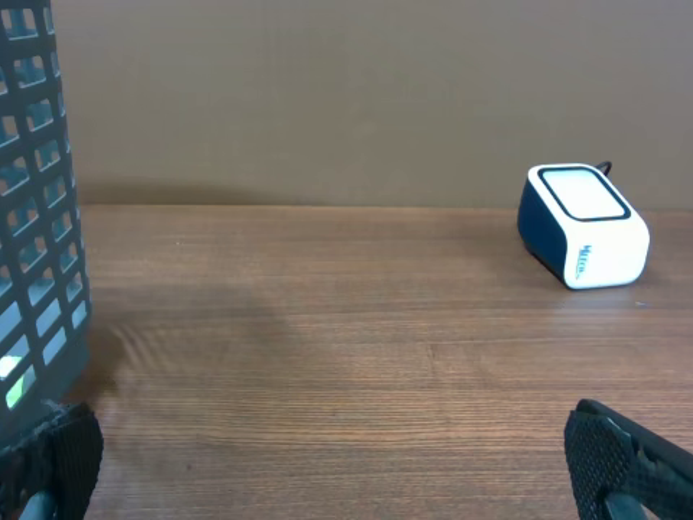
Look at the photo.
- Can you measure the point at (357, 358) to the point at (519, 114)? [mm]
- About 389 millimeters, straight-line.
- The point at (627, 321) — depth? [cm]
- 42.2 centimeters from the camera.
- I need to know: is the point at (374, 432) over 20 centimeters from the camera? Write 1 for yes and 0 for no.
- 1
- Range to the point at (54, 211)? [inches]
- I'd say 10.9 inches.
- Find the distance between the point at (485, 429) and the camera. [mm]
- It's roughly 311 millimeters from the lens.
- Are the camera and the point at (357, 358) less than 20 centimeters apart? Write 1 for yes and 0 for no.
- 0
